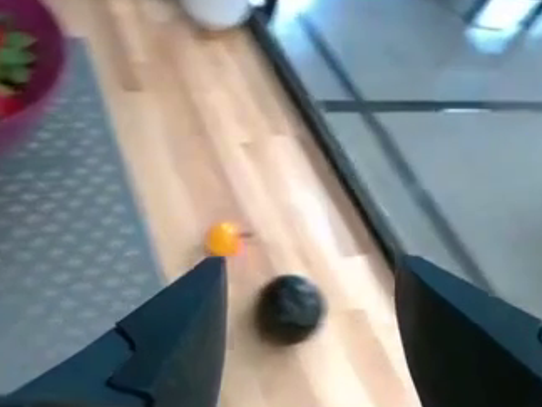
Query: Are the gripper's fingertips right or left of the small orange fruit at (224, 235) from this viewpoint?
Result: right
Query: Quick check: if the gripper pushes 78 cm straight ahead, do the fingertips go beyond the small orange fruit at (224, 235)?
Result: yes
